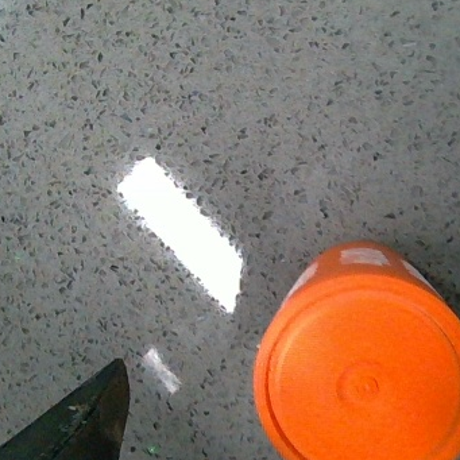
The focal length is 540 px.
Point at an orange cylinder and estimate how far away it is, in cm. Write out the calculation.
Position in the image: (368, 382)
Opposite edges: (285, 459), (443, 302)
Apparent span = sqrt((443 - 285)^2 + (459 - 302)^2) = 223 px
Physical span ≈ 4.4 cm
Distance from the camera = focal length * physical span / apparent span = 540 * 4.4 / 223 = 10.7 cm
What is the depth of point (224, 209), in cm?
18.5
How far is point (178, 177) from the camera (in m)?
0.19
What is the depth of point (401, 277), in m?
0.11
